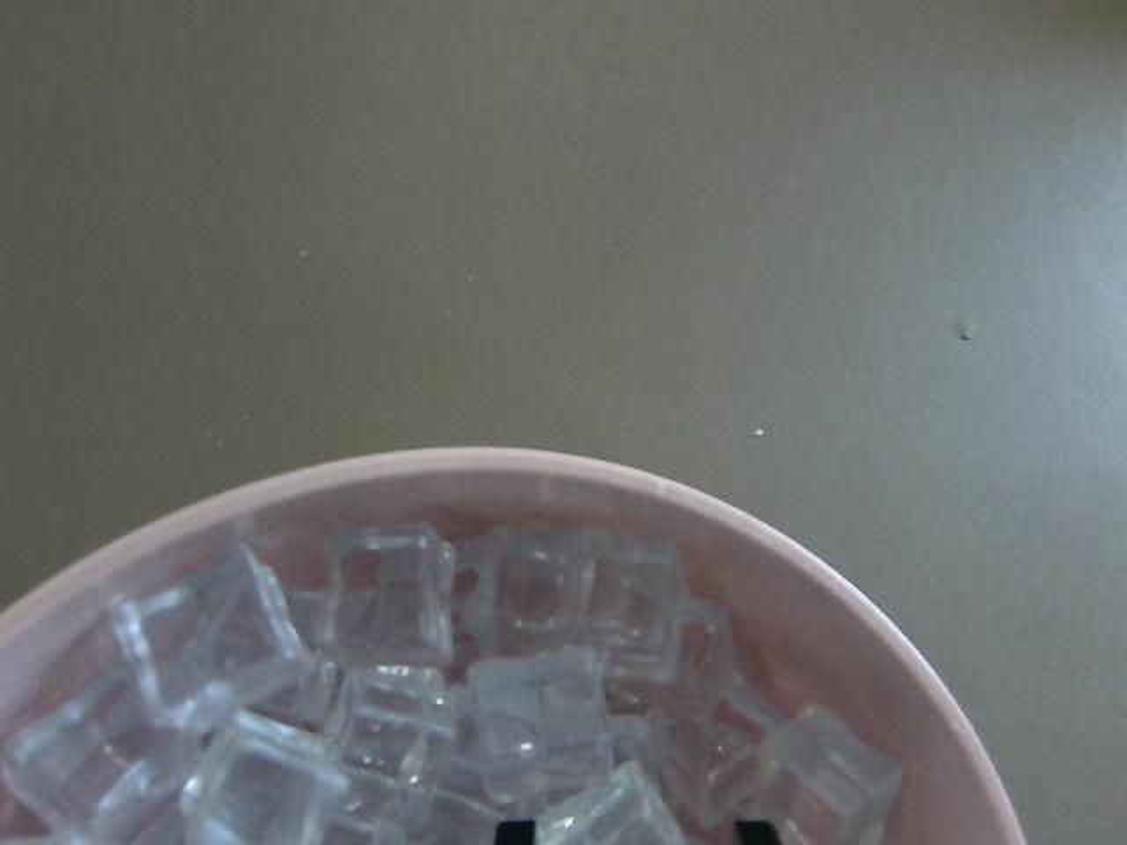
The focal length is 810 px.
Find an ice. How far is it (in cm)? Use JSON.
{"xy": [208, 646], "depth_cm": 13.7}
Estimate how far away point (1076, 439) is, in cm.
27.0
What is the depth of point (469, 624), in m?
0.158
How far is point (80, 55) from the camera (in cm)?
21.2
